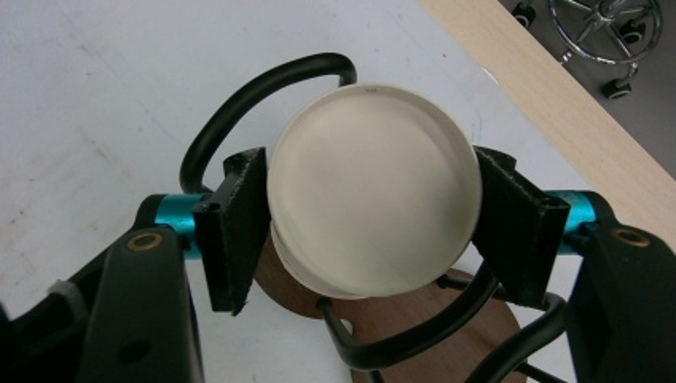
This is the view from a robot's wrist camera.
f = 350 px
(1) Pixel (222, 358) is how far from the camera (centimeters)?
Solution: 20.3 cm.
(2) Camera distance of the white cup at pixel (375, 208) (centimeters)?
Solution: 9.1 cm.
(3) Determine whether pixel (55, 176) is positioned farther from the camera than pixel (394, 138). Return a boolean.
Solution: True
